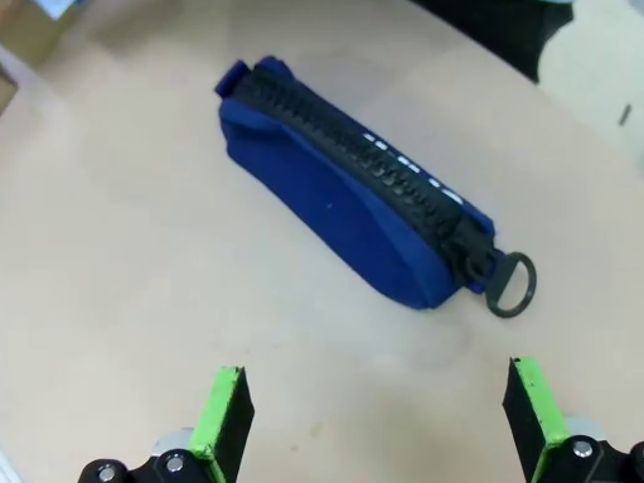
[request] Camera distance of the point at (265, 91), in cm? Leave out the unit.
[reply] 27.7
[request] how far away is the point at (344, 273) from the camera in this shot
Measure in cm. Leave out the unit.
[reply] 33.2
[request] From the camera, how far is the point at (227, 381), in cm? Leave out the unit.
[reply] 12.6
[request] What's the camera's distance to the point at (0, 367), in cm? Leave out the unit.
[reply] 38.2
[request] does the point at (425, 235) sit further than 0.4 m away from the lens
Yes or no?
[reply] No
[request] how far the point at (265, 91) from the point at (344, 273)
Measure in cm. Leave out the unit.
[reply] 13.9
